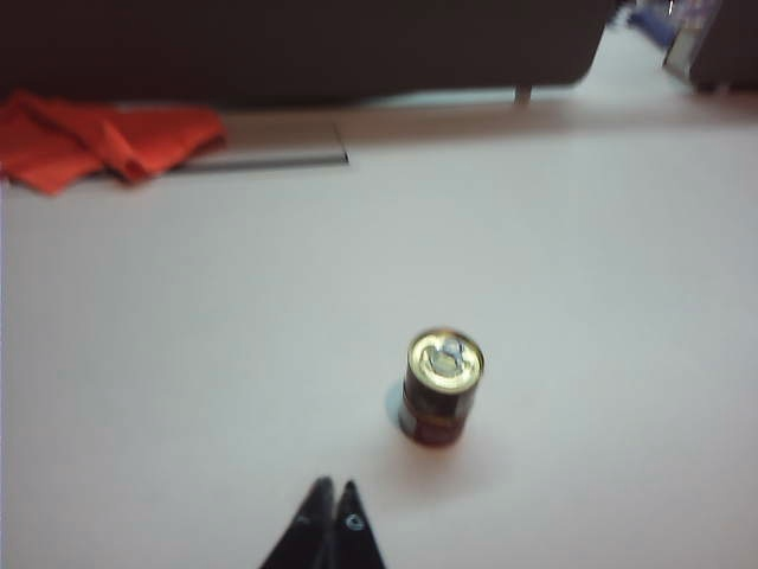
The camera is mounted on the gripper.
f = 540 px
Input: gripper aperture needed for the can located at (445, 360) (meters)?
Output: Around 0.049 m.
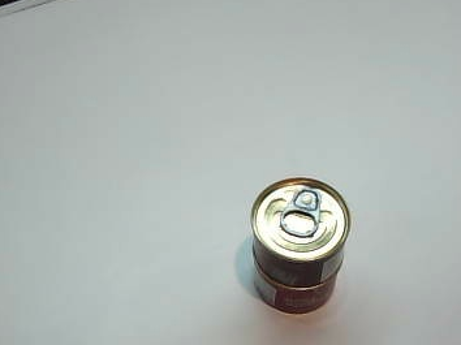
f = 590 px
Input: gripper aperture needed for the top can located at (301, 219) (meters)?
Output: Around 0.053 m.
